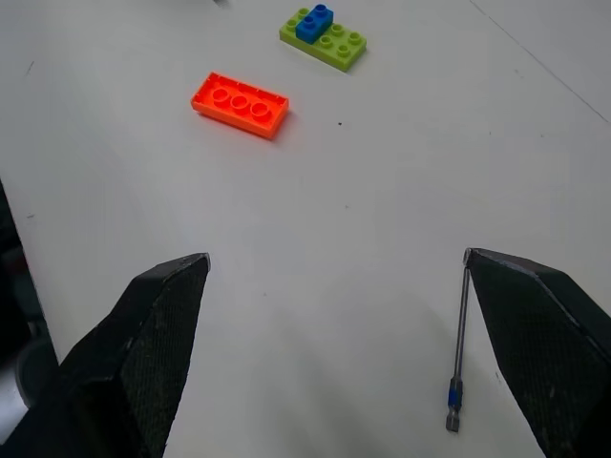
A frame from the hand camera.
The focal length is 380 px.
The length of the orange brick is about 6.4cm.
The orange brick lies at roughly 26.1cm from the camera.
